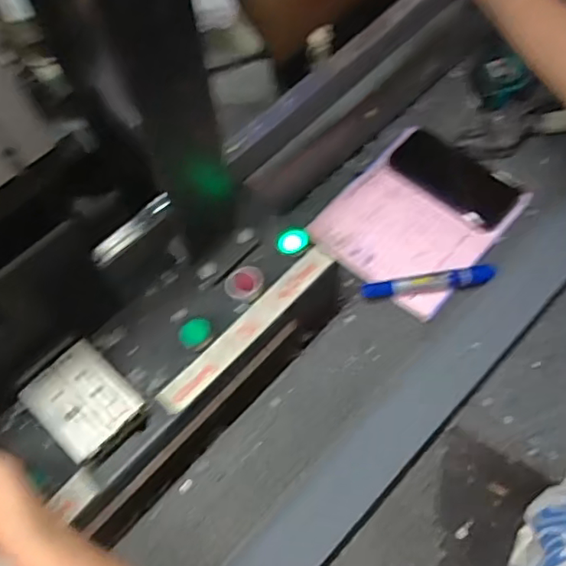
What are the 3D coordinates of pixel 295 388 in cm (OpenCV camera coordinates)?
(1.2, 10.0, 54.9)

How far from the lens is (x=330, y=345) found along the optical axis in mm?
568

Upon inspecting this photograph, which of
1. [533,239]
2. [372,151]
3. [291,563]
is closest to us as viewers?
[291,563]

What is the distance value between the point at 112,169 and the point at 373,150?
0.302 meters

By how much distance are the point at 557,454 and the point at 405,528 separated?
0.151 meters

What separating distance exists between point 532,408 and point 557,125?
0.335 m

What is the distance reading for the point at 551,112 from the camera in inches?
25.93

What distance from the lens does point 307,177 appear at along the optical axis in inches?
24.89

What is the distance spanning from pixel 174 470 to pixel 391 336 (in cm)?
24.1

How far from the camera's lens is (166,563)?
1.529ft

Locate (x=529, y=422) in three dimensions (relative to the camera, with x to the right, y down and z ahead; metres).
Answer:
(0.224, 0.127, 0.524)

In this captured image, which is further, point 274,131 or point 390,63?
point 390,63

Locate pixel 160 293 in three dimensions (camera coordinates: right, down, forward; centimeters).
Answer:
(-10.8, 0.9, 50.5)

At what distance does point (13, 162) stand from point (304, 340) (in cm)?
31.2

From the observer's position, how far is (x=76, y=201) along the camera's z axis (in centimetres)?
56.4

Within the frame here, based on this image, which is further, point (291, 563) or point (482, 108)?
point (482, 108)

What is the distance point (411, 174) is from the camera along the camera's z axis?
0.648m

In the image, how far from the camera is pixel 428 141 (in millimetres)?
659

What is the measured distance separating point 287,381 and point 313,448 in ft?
0.221

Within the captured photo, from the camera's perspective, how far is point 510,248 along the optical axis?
600 millimetres

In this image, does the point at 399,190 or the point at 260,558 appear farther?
the point at 399,190

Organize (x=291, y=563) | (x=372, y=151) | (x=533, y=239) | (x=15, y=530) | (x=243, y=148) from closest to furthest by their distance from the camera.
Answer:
(x=15, y=530)
(x=291, y=563)
(x=243, y=148)
(x=533, y=239)
(x=372, y=151)

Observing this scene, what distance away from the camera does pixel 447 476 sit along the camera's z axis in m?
0.508
